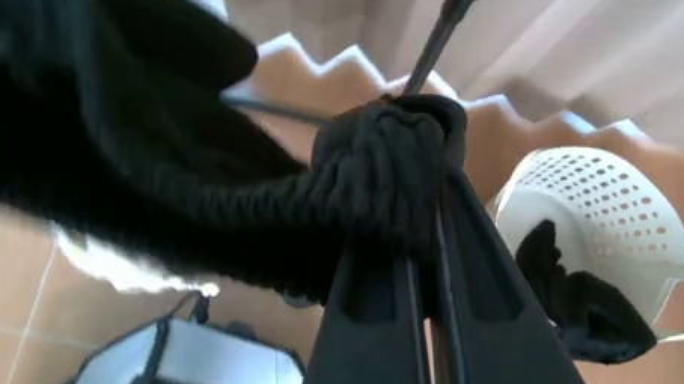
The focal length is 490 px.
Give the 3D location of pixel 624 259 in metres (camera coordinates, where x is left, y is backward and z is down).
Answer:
(-0.671, -1.113, 0.161)

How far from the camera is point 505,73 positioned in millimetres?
1147

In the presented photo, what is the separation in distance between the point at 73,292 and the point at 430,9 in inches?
40.03

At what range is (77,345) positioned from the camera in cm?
114.2

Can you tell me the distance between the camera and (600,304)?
98.1cm

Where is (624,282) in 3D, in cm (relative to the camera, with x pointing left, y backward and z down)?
(-65.6, -108.9, 21.0)

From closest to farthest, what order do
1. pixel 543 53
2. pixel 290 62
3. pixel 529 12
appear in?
pixel 529 12, pixel 543 53, pixel 290 62

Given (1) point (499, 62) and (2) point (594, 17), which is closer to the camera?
(2) point (594, 17)

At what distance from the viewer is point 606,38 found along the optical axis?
905 millimetres

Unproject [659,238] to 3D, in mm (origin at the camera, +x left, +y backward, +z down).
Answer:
(-697, -1023, 103)

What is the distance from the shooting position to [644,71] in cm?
98.8

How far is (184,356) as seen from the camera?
922 mm

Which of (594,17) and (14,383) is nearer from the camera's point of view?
(594,17)

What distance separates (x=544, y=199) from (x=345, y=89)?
1.999 feet

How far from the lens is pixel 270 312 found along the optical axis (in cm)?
120.6

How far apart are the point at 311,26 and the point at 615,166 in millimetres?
743

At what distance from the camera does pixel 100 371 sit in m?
0.905

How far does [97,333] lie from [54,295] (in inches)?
5.17

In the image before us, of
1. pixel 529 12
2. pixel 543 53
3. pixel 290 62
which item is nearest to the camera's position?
pixel 529 12

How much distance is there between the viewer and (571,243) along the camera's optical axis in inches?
49.48

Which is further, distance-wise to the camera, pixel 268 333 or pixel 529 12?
pixel 268 333

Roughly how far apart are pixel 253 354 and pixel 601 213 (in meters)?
0.872

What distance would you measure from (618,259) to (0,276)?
1441 millimetres
